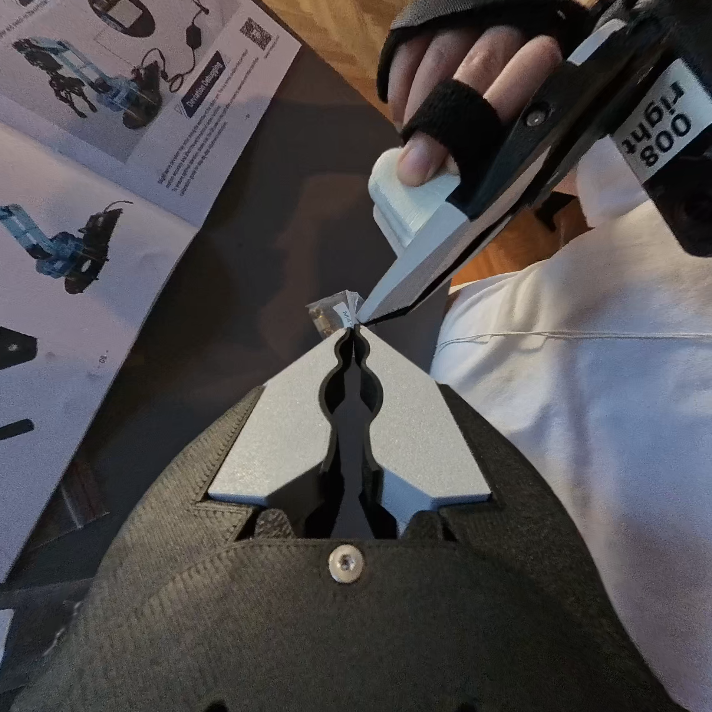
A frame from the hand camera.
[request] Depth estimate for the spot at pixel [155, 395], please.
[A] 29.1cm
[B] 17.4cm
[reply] B
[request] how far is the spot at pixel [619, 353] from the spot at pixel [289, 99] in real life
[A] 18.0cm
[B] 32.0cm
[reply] B
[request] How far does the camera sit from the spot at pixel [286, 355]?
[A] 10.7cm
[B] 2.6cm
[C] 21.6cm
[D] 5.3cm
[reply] C
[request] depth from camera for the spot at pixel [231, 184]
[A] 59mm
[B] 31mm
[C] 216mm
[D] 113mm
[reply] C
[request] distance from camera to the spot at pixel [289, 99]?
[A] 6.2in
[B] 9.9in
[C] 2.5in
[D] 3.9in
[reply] B
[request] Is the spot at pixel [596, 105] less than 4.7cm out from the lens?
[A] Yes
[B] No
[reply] B
